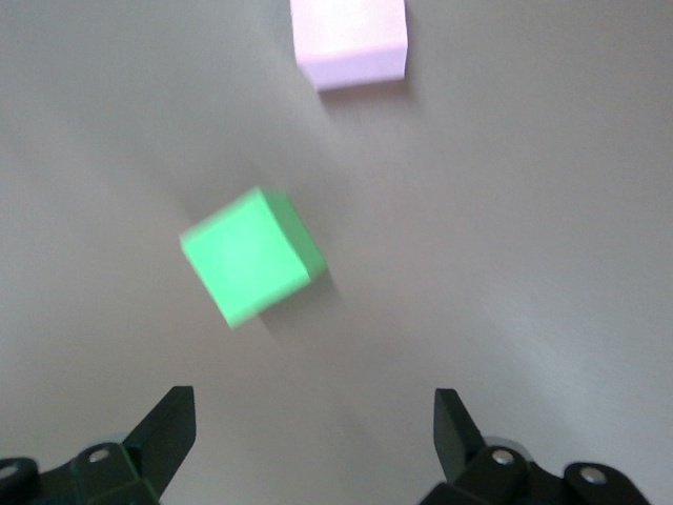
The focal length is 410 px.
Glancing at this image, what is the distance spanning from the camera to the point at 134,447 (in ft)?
0.374

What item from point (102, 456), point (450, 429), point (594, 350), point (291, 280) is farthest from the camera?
point (594, 350)

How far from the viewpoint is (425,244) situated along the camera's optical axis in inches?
11.61

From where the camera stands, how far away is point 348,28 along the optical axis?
22.3 cm

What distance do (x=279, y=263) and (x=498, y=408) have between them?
7.94 inches

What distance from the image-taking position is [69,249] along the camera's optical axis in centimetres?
32.6

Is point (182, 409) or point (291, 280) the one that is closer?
point (182, 409)

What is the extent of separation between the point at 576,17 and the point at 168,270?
0.338 meters

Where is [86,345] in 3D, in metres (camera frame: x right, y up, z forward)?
(-0.211, -0.074, 0.337)

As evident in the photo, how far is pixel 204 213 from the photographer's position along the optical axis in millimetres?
309

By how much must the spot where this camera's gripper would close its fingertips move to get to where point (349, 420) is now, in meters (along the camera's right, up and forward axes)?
(0.018, -0.067, 0.157)

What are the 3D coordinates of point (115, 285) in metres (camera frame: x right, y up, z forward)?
(-0.181, -0.023, 0.326)

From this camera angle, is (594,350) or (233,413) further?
(233,413)

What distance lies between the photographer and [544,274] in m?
0.289

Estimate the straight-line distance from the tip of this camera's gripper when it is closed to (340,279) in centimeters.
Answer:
14.9

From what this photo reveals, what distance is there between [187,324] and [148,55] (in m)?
0.205

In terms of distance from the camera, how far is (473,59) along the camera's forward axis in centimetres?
27.3

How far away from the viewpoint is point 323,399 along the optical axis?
321mm

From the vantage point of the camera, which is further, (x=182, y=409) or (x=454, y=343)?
(x=454, y=343)

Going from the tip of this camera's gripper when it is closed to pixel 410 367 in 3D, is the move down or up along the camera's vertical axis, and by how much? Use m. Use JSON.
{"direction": "down", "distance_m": 0.022}

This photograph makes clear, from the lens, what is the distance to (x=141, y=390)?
1.109ft

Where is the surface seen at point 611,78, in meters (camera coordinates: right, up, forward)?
(0.179, 0.117, 0.266)

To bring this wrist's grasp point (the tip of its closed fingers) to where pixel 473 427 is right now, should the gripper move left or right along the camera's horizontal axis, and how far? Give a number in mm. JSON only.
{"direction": "right", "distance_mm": 50}

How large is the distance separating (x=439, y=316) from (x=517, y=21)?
20.7cm

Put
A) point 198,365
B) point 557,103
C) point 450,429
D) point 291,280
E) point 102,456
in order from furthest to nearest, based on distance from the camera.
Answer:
point 198,365 → point 557,103 → point 291,280 → point 450,429 → point 102,456

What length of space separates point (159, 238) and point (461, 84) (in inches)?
9.81

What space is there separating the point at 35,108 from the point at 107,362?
0.208 metres
